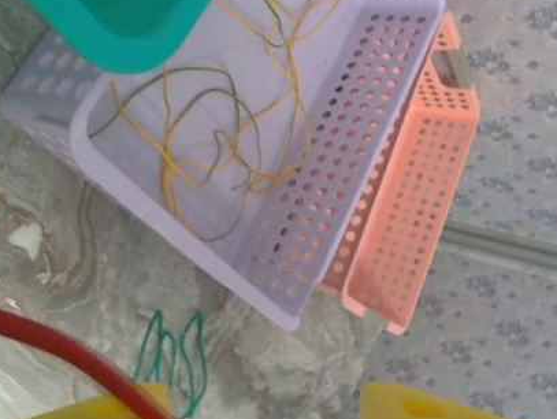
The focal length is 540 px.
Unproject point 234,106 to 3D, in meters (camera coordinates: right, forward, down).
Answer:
(-0.034, 0.409, -0.079)

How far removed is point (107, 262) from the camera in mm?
344

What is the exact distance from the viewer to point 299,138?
480mm

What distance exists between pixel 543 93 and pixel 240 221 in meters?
0.39

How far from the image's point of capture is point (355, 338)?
0.73 m

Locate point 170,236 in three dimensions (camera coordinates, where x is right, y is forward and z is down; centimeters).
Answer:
(-5.5, 27.0, 1.3)

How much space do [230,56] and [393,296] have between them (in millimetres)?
371

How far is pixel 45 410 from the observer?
1.081 feet

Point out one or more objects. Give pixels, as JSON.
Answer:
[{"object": "thin green cable", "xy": [177, 353]}, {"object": "purple basket", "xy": [238, 270]}]

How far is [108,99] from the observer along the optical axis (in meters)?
0.31

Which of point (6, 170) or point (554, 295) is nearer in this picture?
point (6, 170)

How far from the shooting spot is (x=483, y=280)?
875mm

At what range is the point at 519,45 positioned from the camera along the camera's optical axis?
568 millimetres

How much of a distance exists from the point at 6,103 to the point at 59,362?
0.17 meters

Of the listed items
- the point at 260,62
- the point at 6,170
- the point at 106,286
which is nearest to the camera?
the point at 6,170

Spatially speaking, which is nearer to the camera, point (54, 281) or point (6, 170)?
point (6, 170)

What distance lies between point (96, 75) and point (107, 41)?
31 mm

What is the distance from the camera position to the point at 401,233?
2.175 feet
